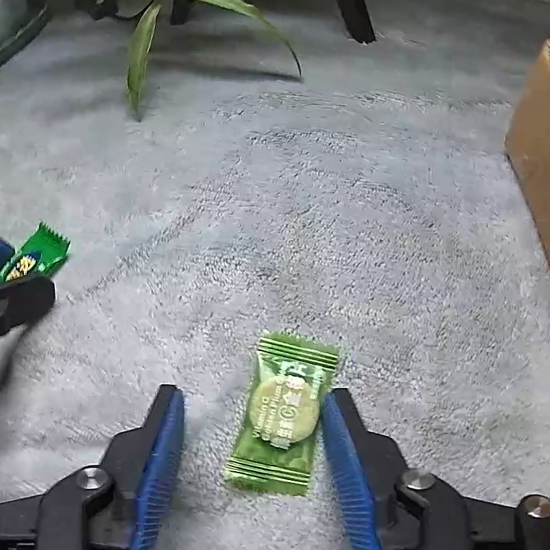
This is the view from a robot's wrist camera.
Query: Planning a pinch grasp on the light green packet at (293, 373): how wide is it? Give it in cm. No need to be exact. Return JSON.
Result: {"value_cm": 2}
